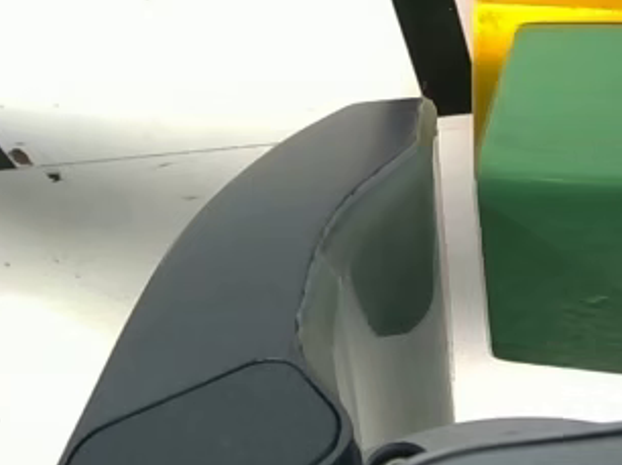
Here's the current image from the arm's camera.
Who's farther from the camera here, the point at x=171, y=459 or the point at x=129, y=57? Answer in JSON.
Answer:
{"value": "point at x=129, y=57"}
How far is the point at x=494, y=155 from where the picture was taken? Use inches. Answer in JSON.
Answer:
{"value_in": 4.0}
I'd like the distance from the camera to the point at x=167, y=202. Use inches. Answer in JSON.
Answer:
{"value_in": 12.2}
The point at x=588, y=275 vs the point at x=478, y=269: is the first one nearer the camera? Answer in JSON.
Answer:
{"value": true}
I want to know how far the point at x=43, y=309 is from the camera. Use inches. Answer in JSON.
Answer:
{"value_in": 15.4}
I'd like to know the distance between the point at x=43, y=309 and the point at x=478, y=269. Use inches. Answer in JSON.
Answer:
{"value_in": 8.4}
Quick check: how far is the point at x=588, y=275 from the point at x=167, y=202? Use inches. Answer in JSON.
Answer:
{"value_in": 8.9}
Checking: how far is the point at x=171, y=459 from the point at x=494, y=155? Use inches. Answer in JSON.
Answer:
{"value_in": 2.2}
